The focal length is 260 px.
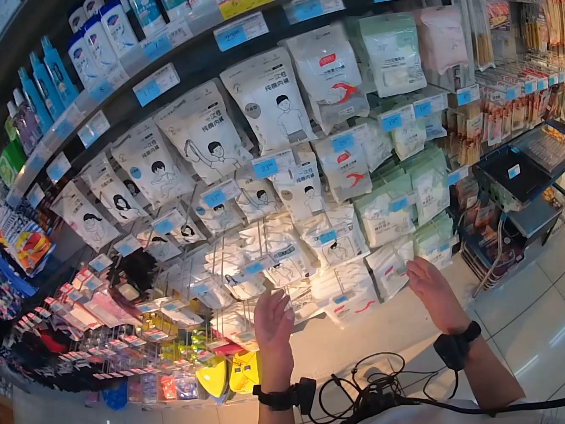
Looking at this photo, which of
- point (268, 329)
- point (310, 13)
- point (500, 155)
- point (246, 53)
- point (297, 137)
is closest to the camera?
point (310, 13)

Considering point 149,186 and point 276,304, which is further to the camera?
point 149,186

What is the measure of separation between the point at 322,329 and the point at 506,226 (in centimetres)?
109.4

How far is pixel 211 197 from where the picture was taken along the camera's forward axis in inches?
20.32

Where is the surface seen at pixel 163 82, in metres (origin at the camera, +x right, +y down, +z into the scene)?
(-0.204, -0.209, 0.356)

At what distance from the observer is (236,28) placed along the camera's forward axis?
1.071 ft

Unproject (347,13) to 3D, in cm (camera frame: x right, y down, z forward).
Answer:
(15.7, -55.7, 55.0)

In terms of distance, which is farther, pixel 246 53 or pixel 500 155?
pixel 500 155

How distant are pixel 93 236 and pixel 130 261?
0.282m

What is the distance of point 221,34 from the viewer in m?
0.329

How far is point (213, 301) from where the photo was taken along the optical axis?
93.5 cm

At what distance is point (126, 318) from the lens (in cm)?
83.4

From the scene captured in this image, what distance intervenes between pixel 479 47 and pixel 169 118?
2.776ft

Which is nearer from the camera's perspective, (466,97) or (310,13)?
(310,13)

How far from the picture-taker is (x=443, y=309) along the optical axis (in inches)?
13.13

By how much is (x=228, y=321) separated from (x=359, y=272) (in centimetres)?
60.8

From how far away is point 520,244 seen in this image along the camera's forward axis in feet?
2.873

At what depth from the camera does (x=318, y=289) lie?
100.2cm

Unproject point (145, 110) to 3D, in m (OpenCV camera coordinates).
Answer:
(-0.430, -0.304, 0.671)

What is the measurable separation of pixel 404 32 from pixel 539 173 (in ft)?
2.789

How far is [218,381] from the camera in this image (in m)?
1.221

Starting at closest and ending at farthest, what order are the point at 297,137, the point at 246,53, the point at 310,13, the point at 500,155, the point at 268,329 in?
the point at 310,13, the point at 268,329, the point at 297,137, the point at 246,53, the point at 500,155

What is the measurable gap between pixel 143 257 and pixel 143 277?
79 millimetres
